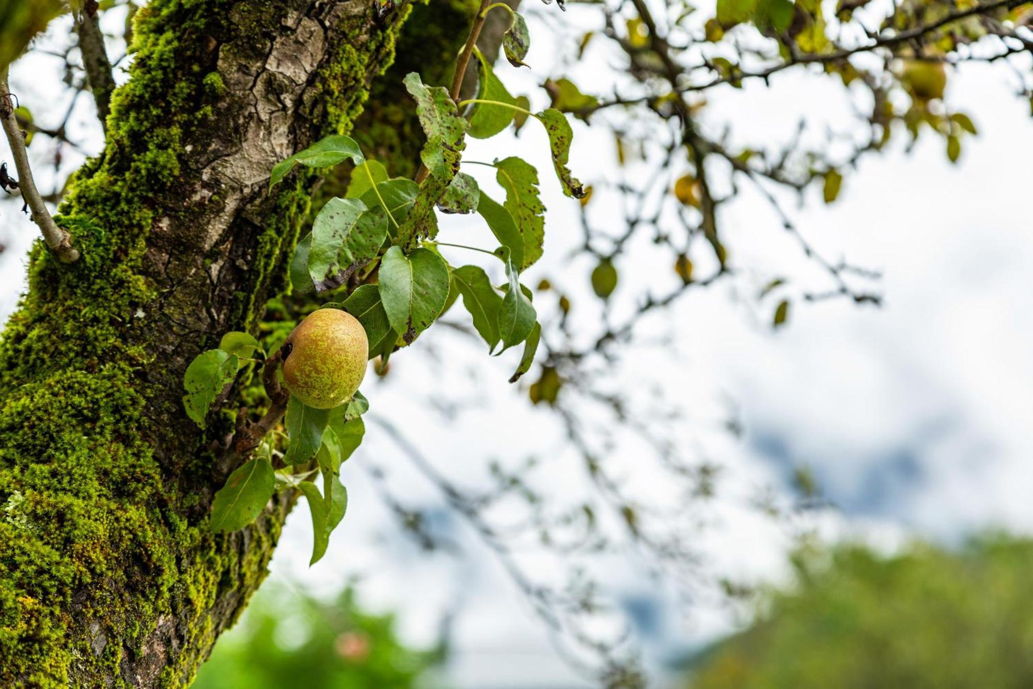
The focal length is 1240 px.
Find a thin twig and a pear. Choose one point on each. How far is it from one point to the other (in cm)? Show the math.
Thin twig: pixel (96, 64), depth ≈ 77.4 cm
Pear: pixel (325, 358), depth ≈ 61.5 cm
Offset in the image plane ≈ 24.7 cm
Depth offset = 77.4 − 61.5 = 15.9 cm
Distance = √(offset in the image plane² + depth offset²) = √(24.7² + 15.9²) = 29.4 cm
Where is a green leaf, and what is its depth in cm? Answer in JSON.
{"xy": [523, 206], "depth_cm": 70.4}
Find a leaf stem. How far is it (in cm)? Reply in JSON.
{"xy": [498, 104], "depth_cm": 71.6}
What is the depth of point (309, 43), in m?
0.717
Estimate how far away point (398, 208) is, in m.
0.649
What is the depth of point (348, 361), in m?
0.621
